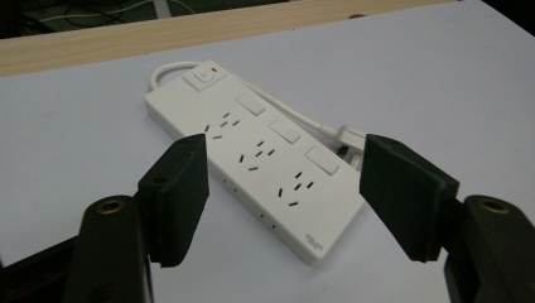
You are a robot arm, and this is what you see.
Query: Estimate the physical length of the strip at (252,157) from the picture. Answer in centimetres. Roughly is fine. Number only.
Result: 22
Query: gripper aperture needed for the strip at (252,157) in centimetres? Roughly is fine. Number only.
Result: 9
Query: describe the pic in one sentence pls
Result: A white power strip with its cord tucked behind it lies on a pale tabletop, between the two dark jaws of a gripper.
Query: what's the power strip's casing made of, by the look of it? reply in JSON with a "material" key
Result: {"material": "plastic"}
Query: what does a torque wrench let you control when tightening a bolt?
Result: How much torque is applied
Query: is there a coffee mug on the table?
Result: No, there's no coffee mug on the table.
